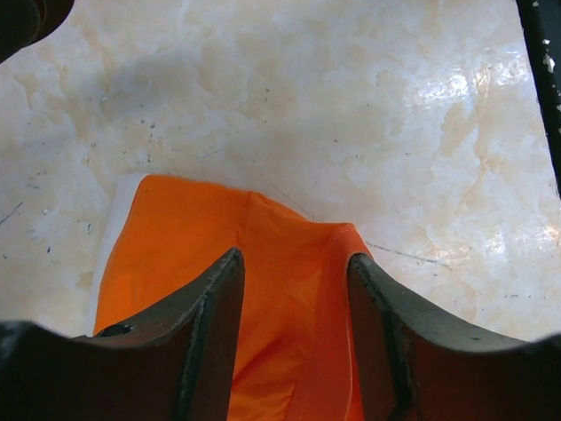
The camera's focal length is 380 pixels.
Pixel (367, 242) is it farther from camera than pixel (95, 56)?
Nope.

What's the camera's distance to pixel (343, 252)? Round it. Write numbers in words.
Twenty-one centimetres.

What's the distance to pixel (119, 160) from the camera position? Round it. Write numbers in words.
Twenty-five centimetres.

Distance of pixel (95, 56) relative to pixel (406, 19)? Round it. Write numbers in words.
Nineteen centimetres.

